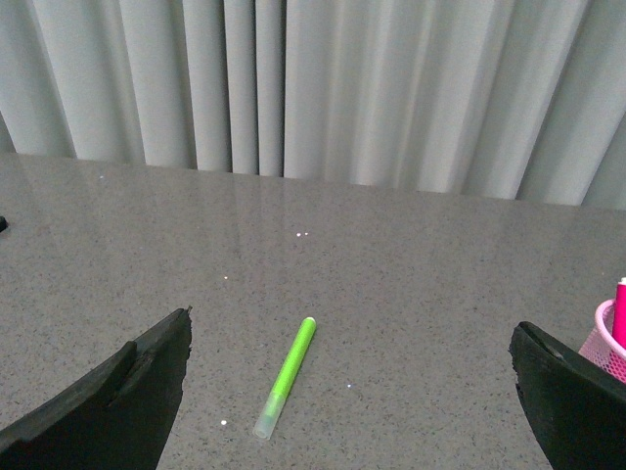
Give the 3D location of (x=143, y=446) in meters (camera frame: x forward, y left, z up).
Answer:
(0.079, 0.035, -0.042)

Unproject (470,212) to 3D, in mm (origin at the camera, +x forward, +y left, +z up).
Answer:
(658, -267, 47)

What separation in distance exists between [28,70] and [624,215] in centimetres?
109.0

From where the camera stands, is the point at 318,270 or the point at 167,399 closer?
the point at 167,399

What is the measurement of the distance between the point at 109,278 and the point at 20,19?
0.521 metres

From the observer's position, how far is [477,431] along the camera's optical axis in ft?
1.065

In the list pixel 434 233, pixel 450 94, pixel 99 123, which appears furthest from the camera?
pixel 99 123

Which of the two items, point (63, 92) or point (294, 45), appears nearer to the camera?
point (294, 45)

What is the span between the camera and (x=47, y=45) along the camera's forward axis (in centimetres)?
64.9

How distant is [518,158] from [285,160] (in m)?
0.407

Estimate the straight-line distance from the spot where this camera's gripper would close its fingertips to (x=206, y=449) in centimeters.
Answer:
26.2

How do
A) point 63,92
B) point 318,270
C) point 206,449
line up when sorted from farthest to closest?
point 63,92 > point 318,270 > point 206,449

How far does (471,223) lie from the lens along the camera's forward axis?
0.628 meters

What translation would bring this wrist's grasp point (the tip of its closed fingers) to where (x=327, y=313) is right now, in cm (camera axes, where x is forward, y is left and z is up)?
(33.5, -0.7, -6.0)

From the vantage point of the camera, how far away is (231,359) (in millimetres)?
378

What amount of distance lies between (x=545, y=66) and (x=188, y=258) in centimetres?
59.6

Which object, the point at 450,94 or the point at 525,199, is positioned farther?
the point at 525,199

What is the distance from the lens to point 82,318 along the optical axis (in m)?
0.415

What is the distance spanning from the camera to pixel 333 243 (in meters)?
0.558

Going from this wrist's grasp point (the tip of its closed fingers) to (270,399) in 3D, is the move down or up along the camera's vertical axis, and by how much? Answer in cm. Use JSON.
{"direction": "down", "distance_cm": 11.6}

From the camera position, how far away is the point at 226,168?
2.493 ft

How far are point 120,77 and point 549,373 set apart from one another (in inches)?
31.38

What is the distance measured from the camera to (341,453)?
30.4 cm

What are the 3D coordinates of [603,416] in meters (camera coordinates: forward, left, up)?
(0.071, -0.054, -0.032)

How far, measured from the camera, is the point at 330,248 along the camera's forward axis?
548 mm

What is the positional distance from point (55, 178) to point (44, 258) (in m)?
0.273

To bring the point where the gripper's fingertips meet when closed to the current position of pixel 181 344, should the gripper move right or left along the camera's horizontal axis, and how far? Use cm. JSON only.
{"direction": "left", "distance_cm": 4.1}
